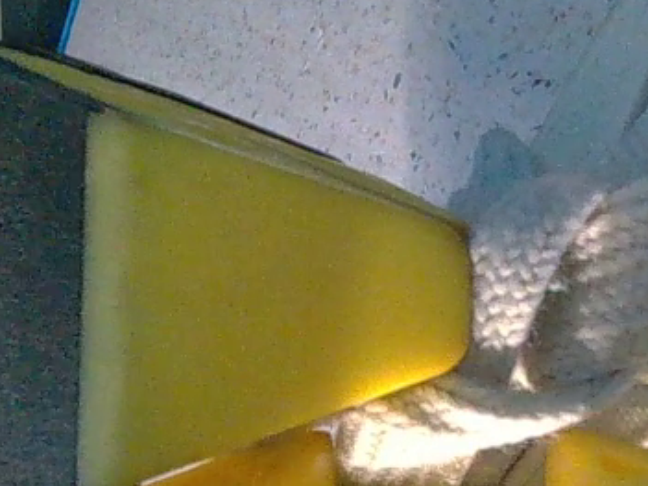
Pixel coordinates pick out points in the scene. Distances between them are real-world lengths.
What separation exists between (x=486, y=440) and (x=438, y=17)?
184 mm

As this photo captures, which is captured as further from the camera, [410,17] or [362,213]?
[410,17]

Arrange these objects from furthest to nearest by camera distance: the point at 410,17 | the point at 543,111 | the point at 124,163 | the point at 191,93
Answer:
the point at 191,93
the point at 410,17
the point at 543,111
the point at 124,163

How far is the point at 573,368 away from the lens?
3.02 inches

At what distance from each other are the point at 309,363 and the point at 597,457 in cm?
3.5

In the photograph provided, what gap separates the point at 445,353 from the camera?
7.4 cm

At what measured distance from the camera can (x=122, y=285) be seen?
6.6 cm

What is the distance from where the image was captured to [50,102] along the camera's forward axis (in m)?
0.07

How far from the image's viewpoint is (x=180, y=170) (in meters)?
0.07

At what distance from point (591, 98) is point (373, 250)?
0.08 metres

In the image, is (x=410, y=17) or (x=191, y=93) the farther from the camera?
(x=191, y=93)

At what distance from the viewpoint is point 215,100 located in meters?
0.36

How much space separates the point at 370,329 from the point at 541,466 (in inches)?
1.64

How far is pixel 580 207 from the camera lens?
0.07 m

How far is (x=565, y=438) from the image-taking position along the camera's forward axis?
0.274 feet

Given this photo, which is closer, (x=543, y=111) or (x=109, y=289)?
(x=109, y=289)

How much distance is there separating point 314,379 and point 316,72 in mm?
233

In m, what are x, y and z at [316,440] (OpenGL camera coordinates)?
(-0.001, -0.023, -0.089)

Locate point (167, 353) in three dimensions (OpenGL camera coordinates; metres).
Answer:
(-0.014, -0.010, -0.067)

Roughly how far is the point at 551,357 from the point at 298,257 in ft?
0.10

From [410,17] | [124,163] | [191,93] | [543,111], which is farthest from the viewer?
[191,93]

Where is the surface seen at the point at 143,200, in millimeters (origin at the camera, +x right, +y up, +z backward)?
(-15, 4, -66)

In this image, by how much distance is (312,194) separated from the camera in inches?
2.74
